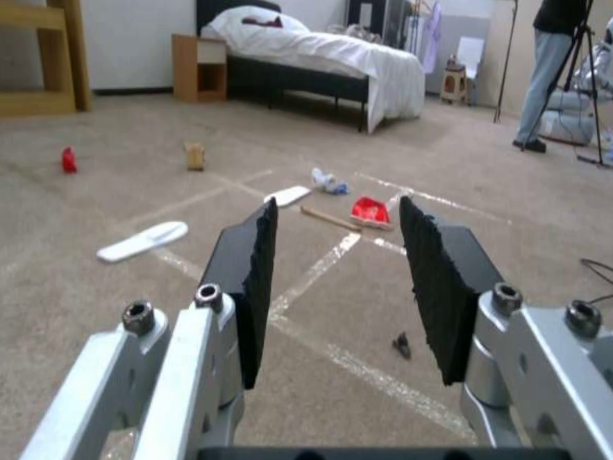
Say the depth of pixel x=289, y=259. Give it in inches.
41.3

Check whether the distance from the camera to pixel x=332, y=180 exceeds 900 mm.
yep

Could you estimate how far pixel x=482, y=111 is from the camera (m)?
5.186

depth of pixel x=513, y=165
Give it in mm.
2463

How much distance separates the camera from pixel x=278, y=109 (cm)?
337.5

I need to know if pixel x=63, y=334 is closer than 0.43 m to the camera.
nope

